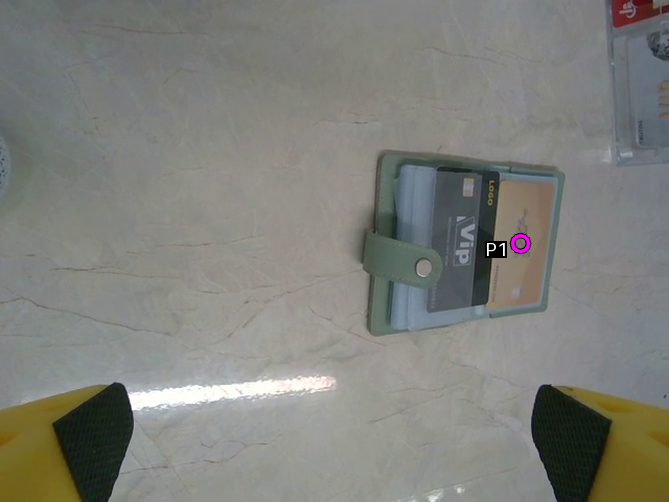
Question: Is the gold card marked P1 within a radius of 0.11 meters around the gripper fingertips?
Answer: no

